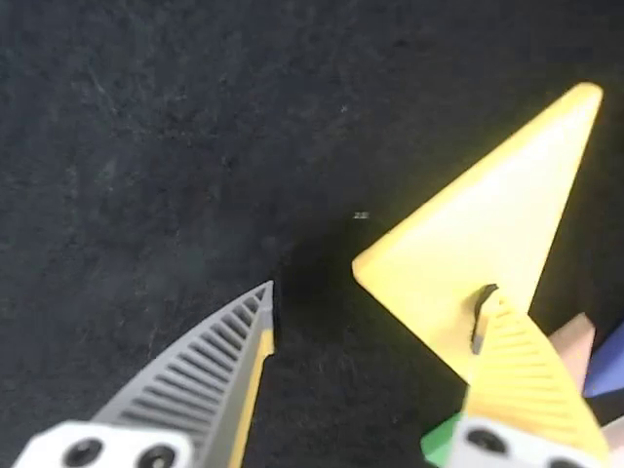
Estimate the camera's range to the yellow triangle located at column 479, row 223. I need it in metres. 0.11
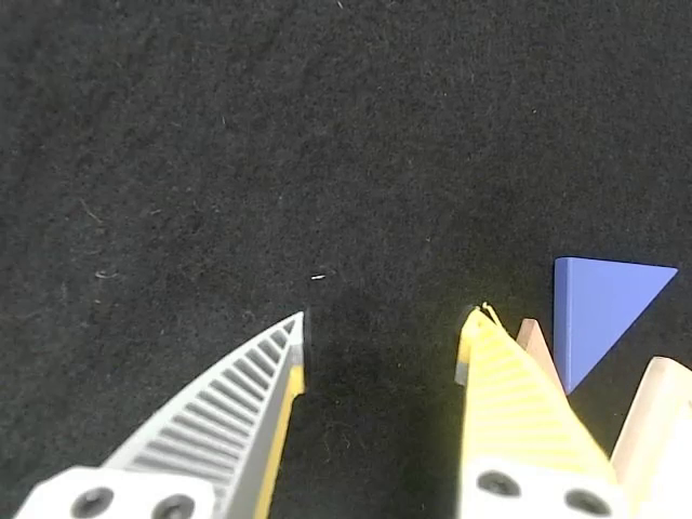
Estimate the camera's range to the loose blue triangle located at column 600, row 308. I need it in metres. 0.17
